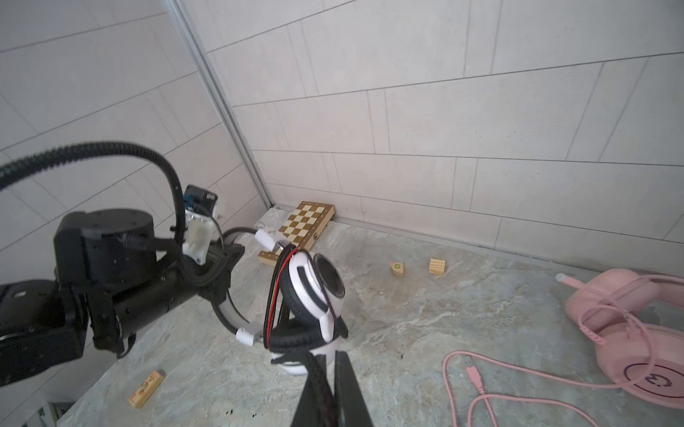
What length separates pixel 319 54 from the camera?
491 mm

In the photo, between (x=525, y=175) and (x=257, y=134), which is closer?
(x=525, y=175)

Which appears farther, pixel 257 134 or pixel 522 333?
pixel 257 134

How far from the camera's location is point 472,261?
52.3 centimetres

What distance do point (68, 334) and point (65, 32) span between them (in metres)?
0.597

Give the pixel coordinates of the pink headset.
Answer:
(628, 307)

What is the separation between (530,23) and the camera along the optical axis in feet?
1.040

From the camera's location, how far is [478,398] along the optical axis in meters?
0.354

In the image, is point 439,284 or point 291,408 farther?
point 439,284

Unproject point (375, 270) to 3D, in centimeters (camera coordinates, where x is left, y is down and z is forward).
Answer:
(-10.9, 9.2, 57.3)

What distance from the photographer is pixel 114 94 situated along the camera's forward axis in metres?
0.545

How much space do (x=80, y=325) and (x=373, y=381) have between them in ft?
1.292

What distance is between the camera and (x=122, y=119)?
56.4 centimetres

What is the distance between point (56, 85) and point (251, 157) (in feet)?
1.462

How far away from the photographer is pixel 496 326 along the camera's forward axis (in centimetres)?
42.1

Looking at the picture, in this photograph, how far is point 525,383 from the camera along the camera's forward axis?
14.13 inches

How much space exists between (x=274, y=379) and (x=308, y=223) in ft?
1.268

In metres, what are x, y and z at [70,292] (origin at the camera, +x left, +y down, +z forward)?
(0.233, 0.052, 0.216)
